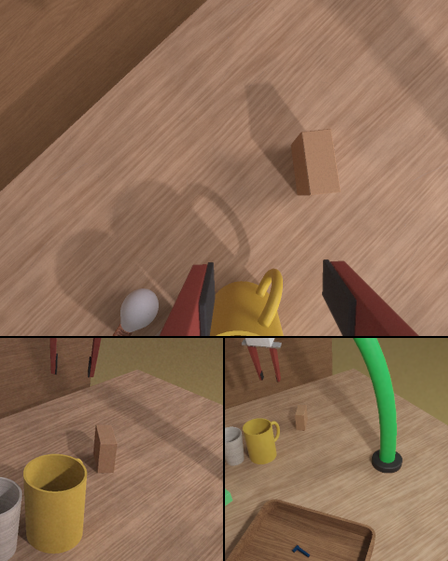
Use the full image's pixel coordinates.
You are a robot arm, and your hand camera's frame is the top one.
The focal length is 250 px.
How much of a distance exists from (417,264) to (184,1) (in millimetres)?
664

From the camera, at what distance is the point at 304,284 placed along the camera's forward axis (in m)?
0.285

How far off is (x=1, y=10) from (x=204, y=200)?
1.270 ft

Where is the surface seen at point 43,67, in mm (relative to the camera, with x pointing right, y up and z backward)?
(-322, 180, -472)

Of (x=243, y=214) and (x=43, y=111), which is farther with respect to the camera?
(x=43, y=111)

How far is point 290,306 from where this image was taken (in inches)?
11.18

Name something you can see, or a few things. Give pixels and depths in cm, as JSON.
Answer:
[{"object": "box", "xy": [315, 163], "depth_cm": 23.7}, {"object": "bulb", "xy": [137, 312], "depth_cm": 26.4}, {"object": "mug", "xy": [247, 307], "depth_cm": 22.4}]

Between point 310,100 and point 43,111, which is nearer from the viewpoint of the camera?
point 310,100

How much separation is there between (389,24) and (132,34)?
1.600 ft

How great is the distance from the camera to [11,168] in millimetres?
600

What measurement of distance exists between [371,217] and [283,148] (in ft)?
0.431

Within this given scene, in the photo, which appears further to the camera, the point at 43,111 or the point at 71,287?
the point at 43,111

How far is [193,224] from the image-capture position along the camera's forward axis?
306 mm

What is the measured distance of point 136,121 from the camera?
32.9 centimetres

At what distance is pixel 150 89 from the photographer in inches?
13.07

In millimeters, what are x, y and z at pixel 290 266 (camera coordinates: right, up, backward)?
(79, -115, -289)

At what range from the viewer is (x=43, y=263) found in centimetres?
32.0

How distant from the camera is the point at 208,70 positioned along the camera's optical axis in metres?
0.327
